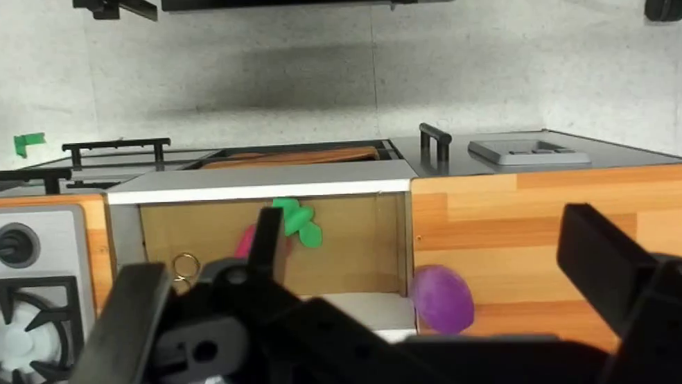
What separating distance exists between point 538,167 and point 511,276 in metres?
0.12

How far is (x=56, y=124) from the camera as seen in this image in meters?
1.15

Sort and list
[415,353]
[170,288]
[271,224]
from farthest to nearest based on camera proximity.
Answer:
1. [271,224]
2. [170,288]
3. [415,353]

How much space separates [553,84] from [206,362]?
1.10 metres

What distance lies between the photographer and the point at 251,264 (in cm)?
12.1

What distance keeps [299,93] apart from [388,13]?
25.2 centimetres

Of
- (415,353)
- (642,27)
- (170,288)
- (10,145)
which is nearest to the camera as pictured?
(415,353)

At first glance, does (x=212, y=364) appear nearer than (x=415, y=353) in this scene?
No

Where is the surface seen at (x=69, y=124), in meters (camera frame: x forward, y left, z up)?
(1.151, 0.620, 0.155)

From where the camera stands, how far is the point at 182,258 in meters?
0.65

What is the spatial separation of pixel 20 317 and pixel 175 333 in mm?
572

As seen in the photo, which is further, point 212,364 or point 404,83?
point 404,83

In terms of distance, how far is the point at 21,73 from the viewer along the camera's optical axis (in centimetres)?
112.2

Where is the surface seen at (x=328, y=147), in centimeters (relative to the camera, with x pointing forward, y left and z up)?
(104.3, 2.5, 9.3)

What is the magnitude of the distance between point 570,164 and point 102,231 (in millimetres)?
517

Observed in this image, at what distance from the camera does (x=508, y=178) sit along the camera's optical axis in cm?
52.1

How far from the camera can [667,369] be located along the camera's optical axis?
0.271 ft

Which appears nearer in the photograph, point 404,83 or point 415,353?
point 415,353

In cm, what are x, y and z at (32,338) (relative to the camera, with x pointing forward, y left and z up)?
(57.2, 34.5, -16.4)

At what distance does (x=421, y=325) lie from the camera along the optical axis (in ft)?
1.88

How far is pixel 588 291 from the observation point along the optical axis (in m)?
0.15

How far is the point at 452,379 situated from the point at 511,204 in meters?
0.47

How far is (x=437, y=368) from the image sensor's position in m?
0.09
